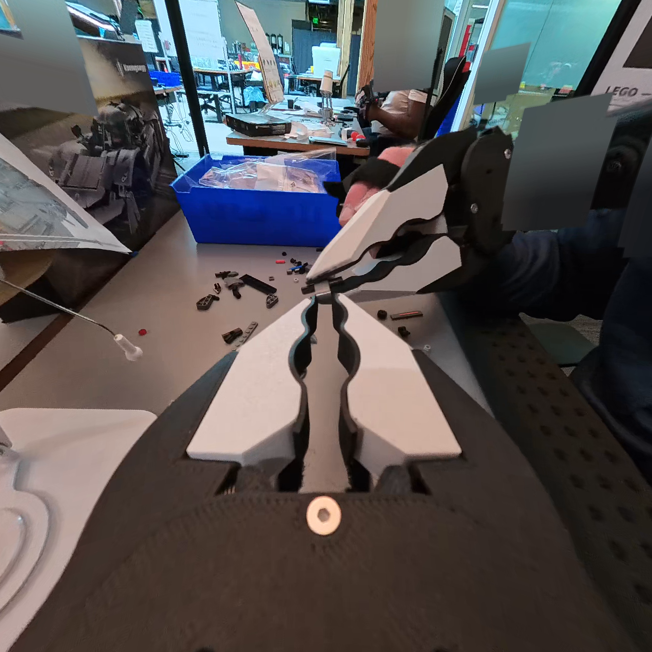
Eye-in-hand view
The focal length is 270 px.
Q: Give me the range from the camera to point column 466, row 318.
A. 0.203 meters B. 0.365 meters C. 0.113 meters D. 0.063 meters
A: B
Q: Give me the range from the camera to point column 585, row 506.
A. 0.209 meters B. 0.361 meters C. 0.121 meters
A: A
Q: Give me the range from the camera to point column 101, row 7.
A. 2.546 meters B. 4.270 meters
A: B
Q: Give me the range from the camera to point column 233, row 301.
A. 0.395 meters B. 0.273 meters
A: A
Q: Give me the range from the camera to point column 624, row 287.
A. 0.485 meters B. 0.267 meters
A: B
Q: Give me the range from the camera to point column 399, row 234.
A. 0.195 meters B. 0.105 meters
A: A
